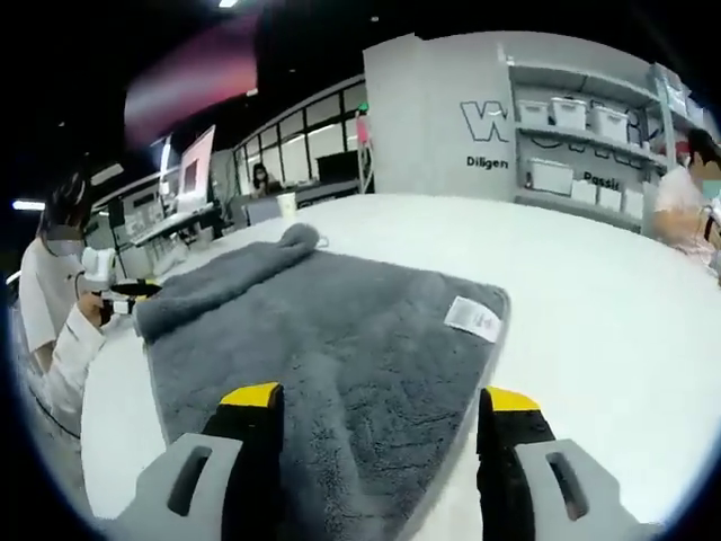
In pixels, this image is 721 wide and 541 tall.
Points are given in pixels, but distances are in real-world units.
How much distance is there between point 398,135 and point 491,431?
9.562 ft

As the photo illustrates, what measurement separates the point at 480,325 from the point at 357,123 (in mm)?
2915

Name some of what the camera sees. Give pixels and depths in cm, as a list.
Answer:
- small white label (473, 318): 20.1 cm

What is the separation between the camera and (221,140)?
4399 mm

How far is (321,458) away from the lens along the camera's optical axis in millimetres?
105

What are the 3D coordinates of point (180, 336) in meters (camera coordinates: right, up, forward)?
(-0.234, -0.067, 0.214)

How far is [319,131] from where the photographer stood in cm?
371.3

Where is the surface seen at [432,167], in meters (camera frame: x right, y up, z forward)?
(0.655, 1.273, 2.414)

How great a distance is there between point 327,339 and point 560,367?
0.201 meters

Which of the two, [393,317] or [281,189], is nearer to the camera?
[393,317]

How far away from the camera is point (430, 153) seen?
2347mm

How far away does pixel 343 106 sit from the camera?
3.196 meters

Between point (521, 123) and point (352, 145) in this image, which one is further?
point (352, 145)

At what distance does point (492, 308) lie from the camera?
21.2 cm

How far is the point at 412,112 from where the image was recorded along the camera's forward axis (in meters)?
2.184

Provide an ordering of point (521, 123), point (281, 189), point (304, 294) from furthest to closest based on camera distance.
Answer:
point (281, 189), point (521, 123), point (304, 294)

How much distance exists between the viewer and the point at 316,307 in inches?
9.86

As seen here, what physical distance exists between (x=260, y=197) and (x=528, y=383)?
3.135m
